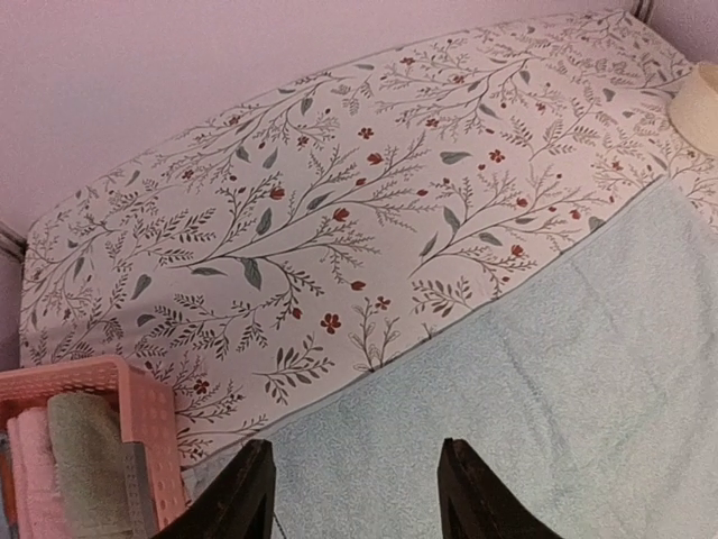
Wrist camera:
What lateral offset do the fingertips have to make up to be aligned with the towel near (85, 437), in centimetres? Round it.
Estimate: 23 cm to the left.
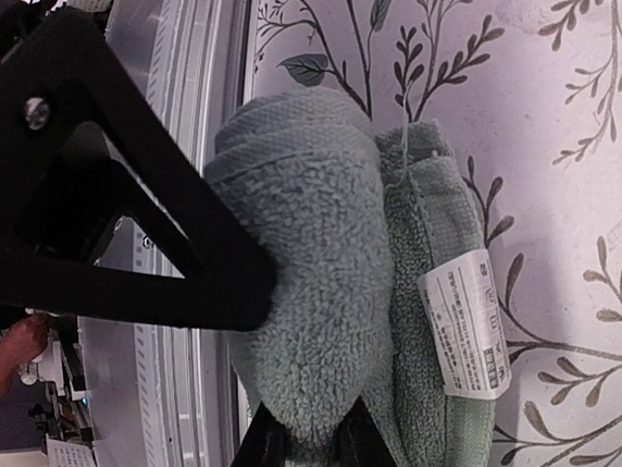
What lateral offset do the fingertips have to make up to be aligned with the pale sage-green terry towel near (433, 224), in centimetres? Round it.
Estimate: 3 cm to the right.
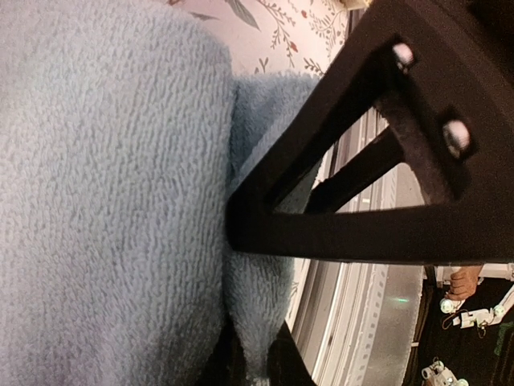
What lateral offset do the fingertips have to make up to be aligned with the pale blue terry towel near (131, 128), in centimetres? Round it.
Estimate: 3 cm to the left.
